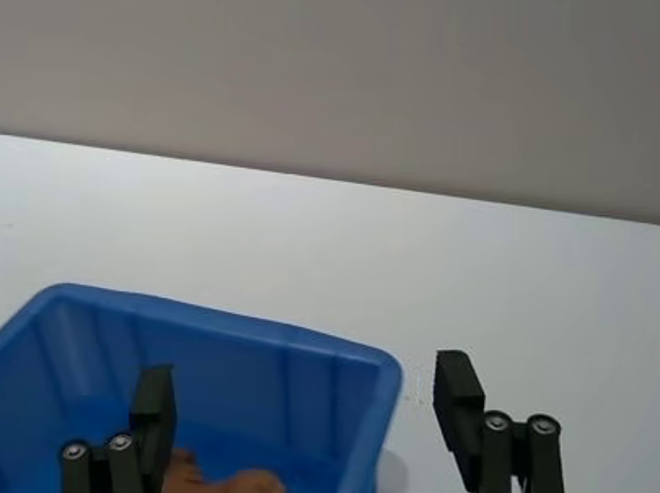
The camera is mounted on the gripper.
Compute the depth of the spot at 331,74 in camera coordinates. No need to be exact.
About 49 centimetres
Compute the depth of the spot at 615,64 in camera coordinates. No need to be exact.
About 43 centimetres
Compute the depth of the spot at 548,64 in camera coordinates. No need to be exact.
About 45 centimetres
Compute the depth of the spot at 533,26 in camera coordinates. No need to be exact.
About 43 centimetres
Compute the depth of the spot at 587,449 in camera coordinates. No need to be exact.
About 33 centimetres
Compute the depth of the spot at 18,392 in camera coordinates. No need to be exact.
About 29 centimetres
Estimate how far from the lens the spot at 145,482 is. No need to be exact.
About 15 centimetres
